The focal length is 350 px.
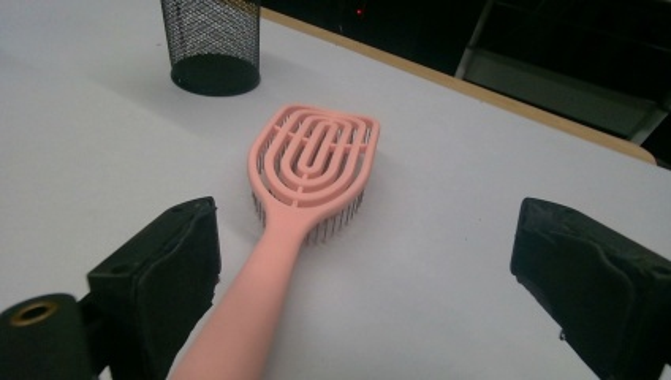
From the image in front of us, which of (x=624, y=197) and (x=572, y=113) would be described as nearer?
(x=624, y=197)

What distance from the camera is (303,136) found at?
0.714 ft

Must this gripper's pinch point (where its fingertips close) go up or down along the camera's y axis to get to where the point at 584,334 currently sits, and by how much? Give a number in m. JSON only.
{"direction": "down", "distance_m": 0.023}

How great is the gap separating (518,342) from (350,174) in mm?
123

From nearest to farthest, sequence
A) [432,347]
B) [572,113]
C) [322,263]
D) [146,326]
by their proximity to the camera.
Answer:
[146,326]
[432,347]
[322,263]
[572,113]

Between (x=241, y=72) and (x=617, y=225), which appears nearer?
(x=617, y=225)

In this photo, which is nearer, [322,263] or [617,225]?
[322,263]

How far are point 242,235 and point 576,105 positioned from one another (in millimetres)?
1739

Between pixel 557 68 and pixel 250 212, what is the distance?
168.2 centimetres

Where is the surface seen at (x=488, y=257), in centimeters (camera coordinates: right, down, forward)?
(9.6, 4.2, 21.4)

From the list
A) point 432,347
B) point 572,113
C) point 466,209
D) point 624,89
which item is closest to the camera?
point 432,347

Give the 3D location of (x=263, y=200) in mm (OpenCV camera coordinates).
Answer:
(-38, 5, 182)

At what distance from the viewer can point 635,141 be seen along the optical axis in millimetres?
1365

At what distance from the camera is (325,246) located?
0.202 m

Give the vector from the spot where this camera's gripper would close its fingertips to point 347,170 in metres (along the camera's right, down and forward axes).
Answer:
(-0.001, -0.018, 0.087)

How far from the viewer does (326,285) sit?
18.2cm

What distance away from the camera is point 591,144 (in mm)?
349

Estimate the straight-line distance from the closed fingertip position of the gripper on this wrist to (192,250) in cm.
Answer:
5.5

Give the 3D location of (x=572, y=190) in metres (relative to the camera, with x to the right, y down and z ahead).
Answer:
(0.196, 0.001, 0.282)

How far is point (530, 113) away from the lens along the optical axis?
0.442 metres

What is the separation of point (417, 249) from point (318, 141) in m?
0.091

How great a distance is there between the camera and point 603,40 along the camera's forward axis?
133.2cm

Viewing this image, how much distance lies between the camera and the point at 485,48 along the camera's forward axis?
153.9 cm

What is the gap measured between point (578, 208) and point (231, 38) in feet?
1.014

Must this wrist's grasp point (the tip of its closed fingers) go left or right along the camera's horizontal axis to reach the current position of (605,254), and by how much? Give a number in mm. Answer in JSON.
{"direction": "right", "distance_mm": 43}

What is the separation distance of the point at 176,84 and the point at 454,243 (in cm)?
27.3

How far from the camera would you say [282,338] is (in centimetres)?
15.8
